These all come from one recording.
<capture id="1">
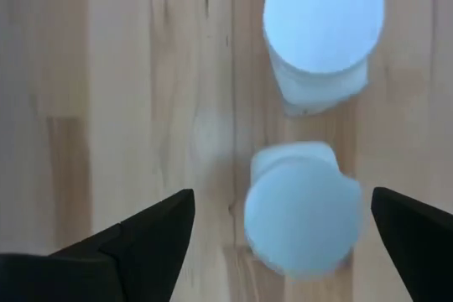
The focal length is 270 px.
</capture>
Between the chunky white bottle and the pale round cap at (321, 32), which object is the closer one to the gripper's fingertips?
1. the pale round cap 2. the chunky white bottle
2
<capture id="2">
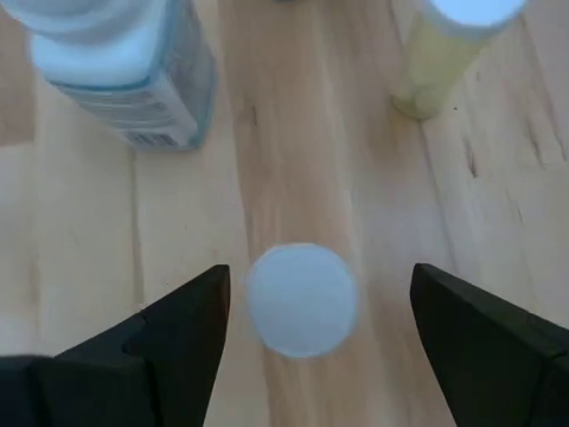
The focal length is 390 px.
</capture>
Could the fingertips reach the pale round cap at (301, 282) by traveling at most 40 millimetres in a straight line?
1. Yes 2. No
1
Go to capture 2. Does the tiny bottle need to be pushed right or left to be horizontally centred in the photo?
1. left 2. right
1
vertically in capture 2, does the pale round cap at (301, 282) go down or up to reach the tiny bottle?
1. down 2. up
2
